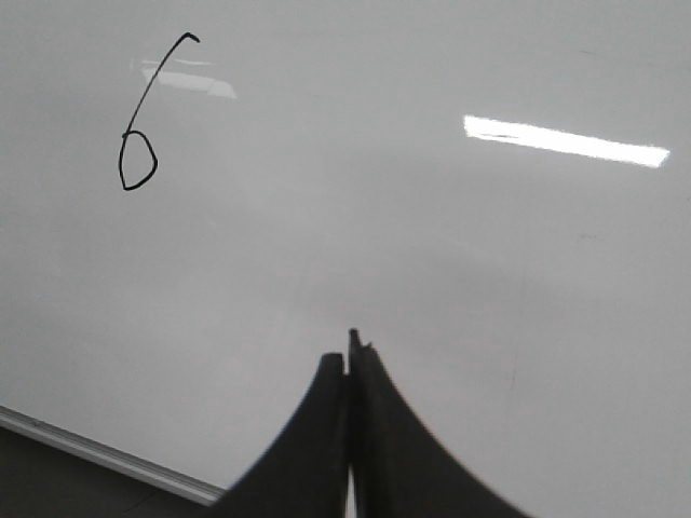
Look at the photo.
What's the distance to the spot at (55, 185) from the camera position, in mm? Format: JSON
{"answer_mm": 409}
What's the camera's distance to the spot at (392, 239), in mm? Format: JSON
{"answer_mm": 338}
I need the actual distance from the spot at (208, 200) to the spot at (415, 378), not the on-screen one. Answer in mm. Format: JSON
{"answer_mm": 185}
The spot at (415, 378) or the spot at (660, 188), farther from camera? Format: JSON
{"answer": "spot at (415, 378)"}
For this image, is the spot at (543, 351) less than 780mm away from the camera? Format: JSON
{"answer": true}
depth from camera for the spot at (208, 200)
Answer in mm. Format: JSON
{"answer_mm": 372}
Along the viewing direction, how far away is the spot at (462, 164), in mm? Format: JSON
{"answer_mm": 319}
